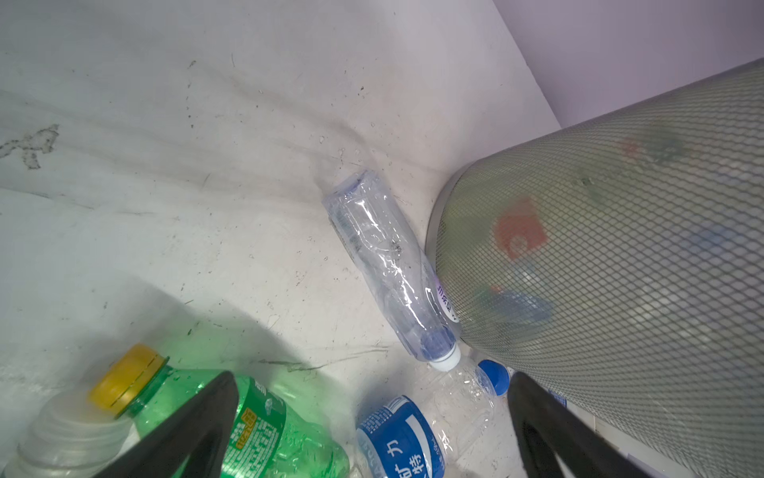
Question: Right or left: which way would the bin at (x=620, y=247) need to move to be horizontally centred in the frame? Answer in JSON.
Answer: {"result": "left"}

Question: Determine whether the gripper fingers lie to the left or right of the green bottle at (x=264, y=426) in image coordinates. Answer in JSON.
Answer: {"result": "right"}

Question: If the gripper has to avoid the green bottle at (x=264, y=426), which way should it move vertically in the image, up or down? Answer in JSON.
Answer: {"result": "up"}

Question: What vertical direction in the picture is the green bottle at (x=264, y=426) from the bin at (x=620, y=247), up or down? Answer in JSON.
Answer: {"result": "down"}

